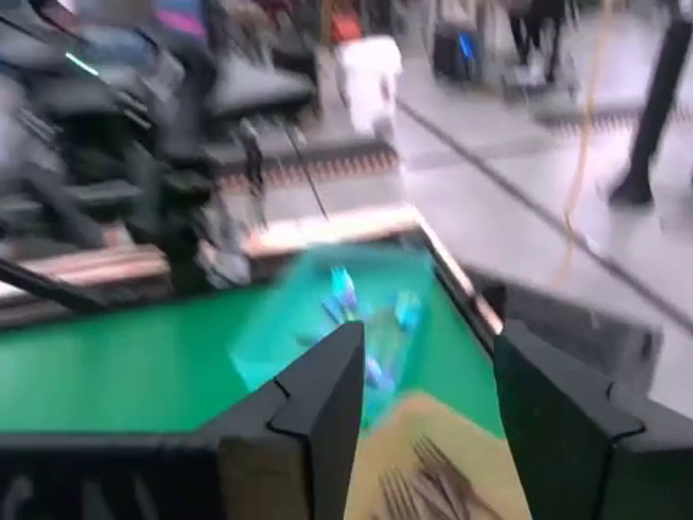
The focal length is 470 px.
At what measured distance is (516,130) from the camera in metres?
3.55

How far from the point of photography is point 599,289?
6.369 feet

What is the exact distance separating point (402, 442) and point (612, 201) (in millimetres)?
2636

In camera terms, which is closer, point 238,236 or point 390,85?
point 238,236

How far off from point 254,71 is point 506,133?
2.69 metres

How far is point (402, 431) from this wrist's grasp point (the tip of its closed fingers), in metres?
0.37

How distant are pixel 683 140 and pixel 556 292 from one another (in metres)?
2.30

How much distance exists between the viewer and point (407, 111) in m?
3.99

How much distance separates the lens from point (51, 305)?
69.3 centimetres

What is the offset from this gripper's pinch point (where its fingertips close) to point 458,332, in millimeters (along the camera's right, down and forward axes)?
(133, 79, 519)

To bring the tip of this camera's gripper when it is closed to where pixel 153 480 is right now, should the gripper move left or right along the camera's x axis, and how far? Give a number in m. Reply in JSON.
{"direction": "left", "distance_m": 0.034}

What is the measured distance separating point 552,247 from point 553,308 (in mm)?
1349

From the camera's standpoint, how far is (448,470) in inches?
17.56

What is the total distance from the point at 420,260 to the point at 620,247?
6.458 ft

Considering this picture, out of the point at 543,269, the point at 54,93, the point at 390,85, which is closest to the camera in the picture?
the point at 54,93

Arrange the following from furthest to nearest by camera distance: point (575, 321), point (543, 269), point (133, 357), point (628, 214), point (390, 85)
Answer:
point (390, 85)
point (628, 214)
point (543, 269)
point (575, 321)
point (133, 357)

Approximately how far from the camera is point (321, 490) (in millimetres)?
68

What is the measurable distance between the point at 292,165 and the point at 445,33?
2362 mm

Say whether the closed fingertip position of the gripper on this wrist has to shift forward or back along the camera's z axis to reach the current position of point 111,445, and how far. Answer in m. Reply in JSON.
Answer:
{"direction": "back", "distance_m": 0.070}

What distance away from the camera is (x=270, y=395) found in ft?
0.23

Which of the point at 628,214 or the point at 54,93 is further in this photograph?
the point at 628,214

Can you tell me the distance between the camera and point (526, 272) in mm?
2073

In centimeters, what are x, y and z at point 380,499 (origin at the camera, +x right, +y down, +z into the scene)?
(3.2, 22.1, 43.2)

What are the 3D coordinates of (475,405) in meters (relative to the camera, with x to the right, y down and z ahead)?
(0.147, 0.165, 0.524)

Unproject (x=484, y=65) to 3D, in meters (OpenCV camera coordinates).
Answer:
(1.334, -1.874, 4.451)

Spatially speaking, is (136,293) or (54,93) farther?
(136,293)

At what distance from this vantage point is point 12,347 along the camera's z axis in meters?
0.64
